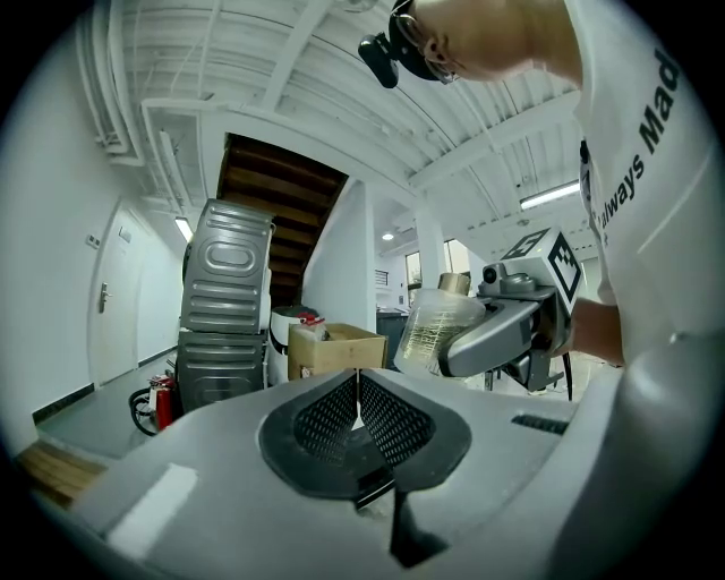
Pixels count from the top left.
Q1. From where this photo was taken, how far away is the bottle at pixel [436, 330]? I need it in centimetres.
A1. Roughly 12.5 centimetres from the viewpoint.

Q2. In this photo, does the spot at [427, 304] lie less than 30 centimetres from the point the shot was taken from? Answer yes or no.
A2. yes

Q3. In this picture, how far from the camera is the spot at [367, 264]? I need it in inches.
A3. Roughly 59.3 inches.

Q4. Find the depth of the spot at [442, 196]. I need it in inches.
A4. It's 86.1 inches away.

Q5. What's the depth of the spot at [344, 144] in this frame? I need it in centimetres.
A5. Looks like 126.8 centimetres.

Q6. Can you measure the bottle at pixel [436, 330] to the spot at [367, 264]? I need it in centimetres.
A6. Somewhere around 140.2 centimetres.

